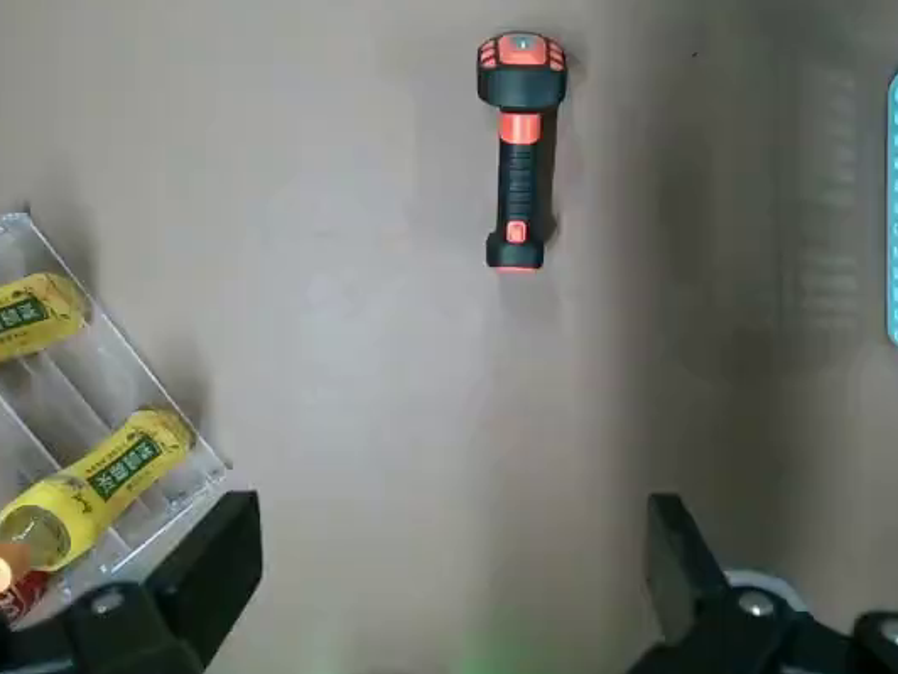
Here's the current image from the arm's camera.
[request] Lining up with the scanner — what's the left/right and up/down move for the gripper?
[reply] 0.019 metres to the right; 0.109 metres up
[request] Depth of the scanner from the viewer?
[reply] around 0.514 metres
